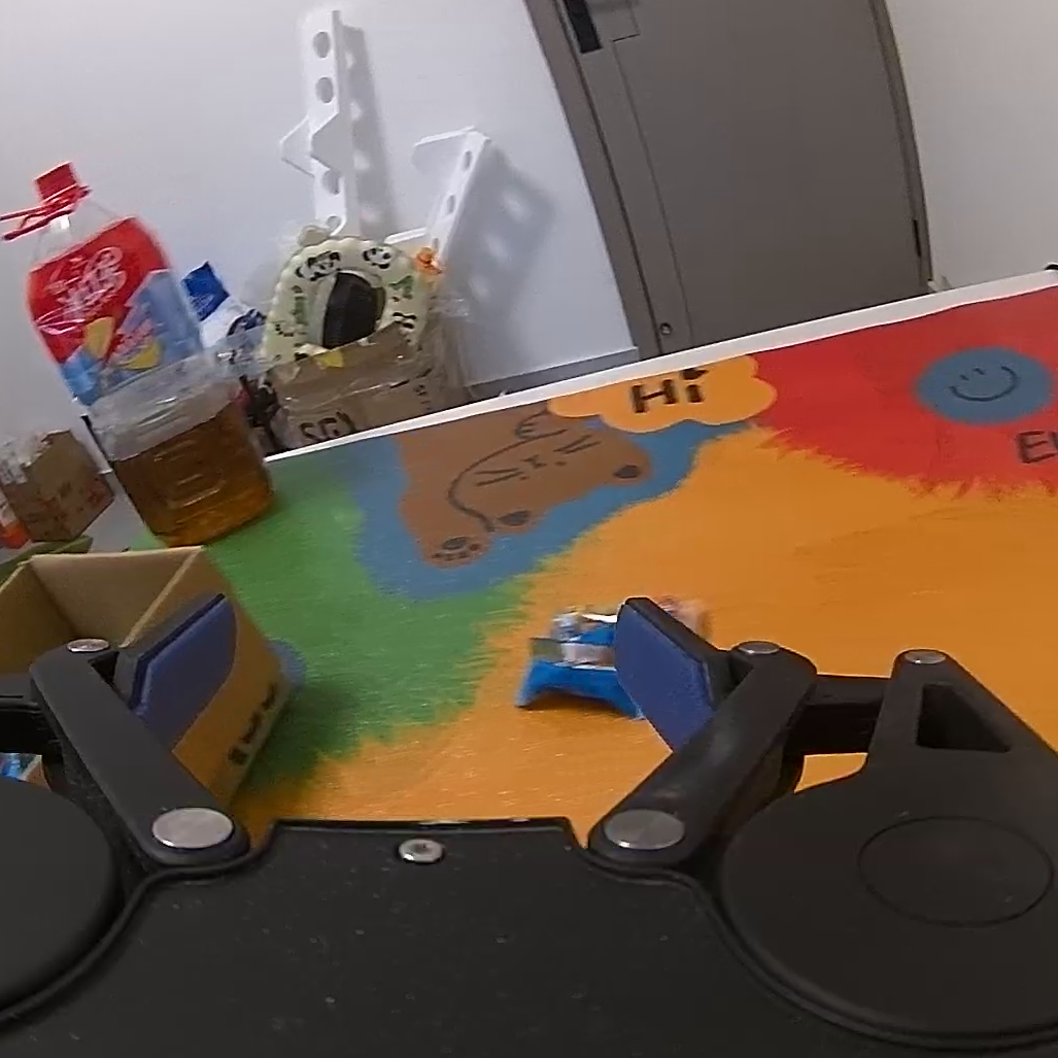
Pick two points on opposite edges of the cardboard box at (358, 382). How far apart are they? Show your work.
True size: about 43.3 cm
Edges: (279, 403), (449, 358)
Size in pixels = sqrt((449 - 279)^2 + (403 - 358)^2) = 176 px
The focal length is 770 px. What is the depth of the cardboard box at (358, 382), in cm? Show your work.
Distance = focal length * true size / size in pixels = 770 * 43.3 / 176 = 189.4 cm
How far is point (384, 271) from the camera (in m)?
1.684
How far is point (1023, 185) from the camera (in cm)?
105.7
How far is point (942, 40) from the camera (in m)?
1.182
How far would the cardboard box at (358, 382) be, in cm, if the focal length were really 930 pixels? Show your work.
Distance = focal length * true size / size in pixels = 930 * 43.3 / 176 = 228.8 cm
